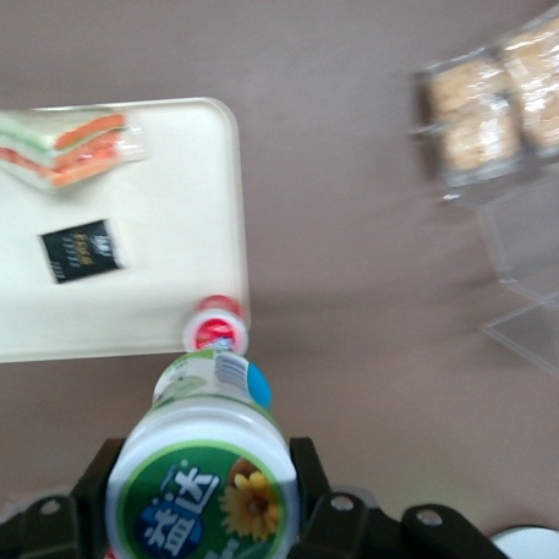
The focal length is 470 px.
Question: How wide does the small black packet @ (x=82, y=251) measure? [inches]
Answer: ~2.7 inches.

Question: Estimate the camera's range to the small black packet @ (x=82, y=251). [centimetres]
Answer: ~49.3 centimetres.

